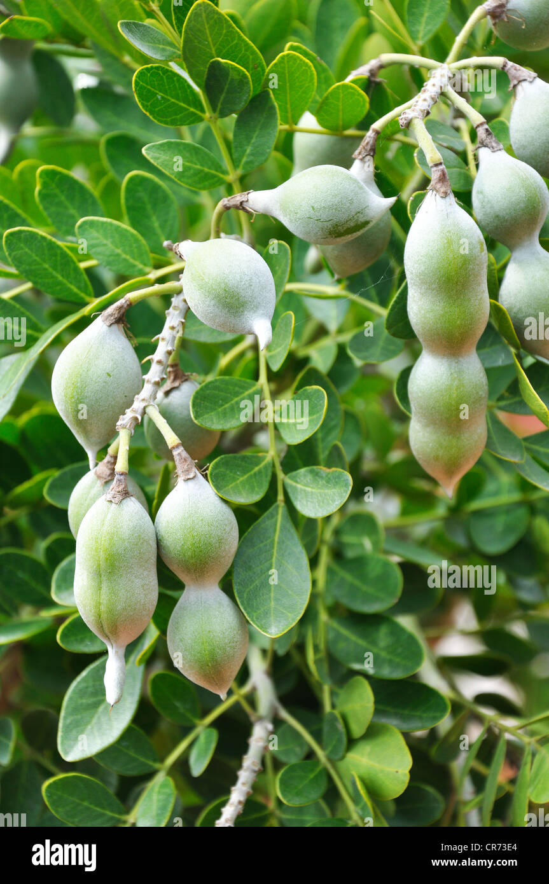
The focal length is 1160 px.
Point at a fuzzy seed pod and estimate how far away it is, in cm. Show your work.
Pixel: (446, 337)
Edge pixels: (446, 196), (449, 496)
Span in pixels = sqrt((449 - 446)^2 + (496 - 196)^2) = 300 px
Real span ≈ 7.0 cm
Depth = focal length * real span / span in pixels = 1160 * 7.0 / 300 = 27.1 cm
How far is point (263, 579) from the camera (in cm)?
27.9
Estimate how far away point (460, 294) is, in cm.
26.3
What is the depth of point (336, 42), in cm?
36.3
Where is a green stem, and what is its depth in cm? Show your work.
Pixel: (270, 424)
Edge pixels: (257, 348), (282, 502)
Span in pixels = sqrt((282 - 257)^2 + (502 - 348)^2) = 156 px
Real span ≈ 4.0 cm
Depth = focal length * real span / span in pixels = 1160 * 4.0 / 156 = 29.7 cm
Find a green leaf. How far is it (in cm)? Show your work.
Pixel: (272, 573)
Edge pixels: (272, 507), (272, 636)
Span in pixels = 636 - 507 = 129 px
Real span ≈ 3.1 cm
Depth = focal length * real span / span in pixels = 1160 * 3.1 / 129 = 27.9 cm
